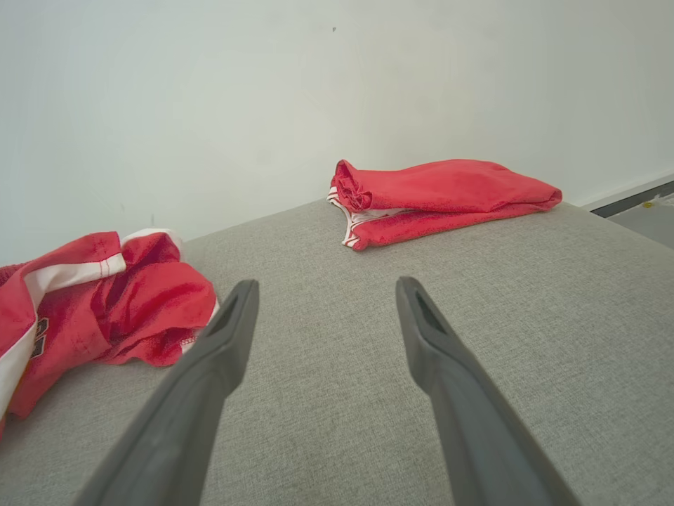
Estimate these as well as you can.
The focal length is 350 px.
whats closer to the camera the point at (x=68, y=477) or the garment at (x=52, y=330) The point at (x=68, y=477) is nearer the lens.
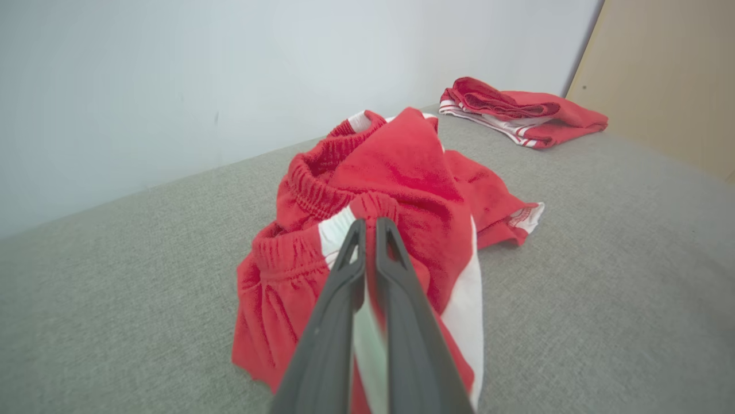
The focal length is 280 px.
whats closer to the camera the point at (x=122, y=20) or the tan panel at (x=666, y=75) The point at (x=122, y=20) is nearer the lens.
